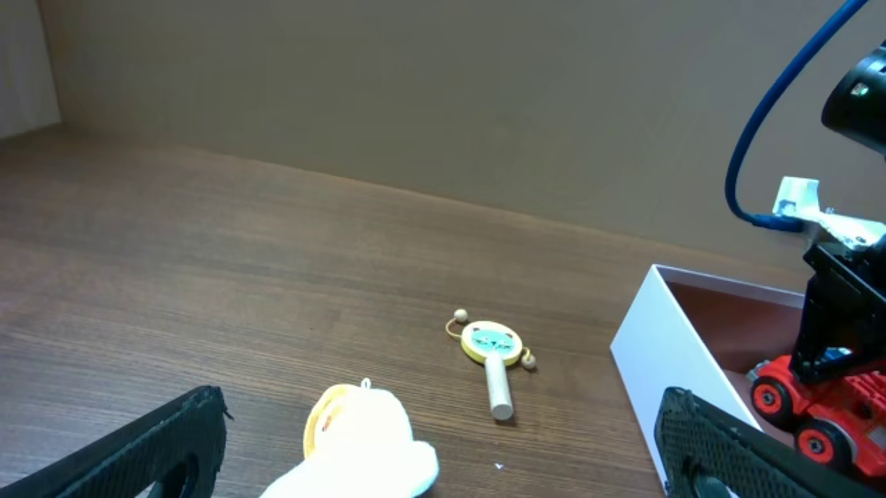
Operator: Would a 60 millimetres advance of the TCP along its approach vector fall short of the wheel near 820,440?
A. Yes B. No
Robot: A
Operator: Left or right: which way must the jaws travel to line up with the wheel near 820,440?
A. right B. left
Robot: A
